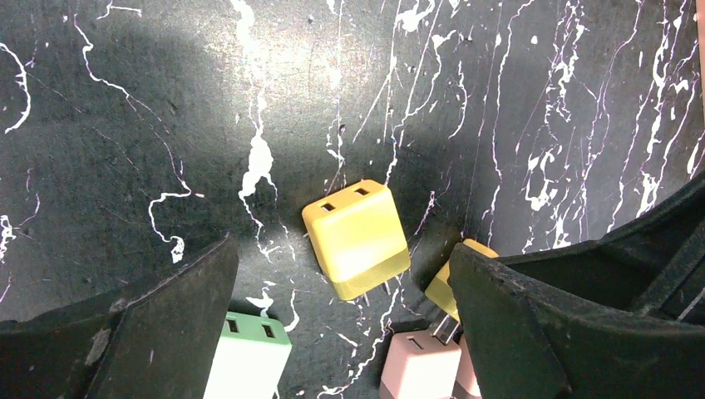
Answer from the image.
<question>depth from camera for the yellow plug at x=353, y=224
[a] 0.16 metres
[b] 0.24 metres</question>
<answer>[a] 0.16 metres</answer>
